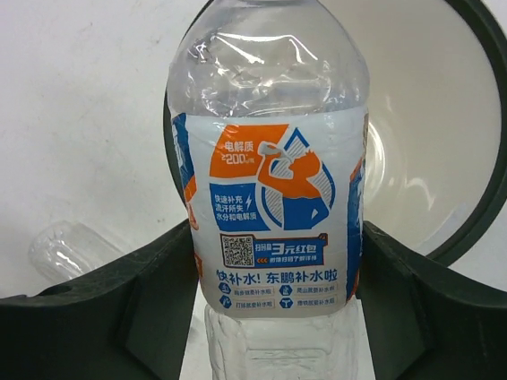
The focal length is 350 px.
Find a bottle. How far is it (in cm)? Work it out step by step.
Position in the image: (271, 278)
Edge pixels: (183, 183), (363, 183)
Size in pixels = 363 − 183 = 180 px
True size ≈ 5.3 cm
Distance from the camera = focal length × true size / size in pixels = 350 × 5.3 / 180 = 10.3 cm
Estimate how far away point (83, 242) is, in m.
0.453
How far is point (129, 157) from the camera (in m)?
0.452
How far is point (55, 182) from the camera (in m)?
0.458
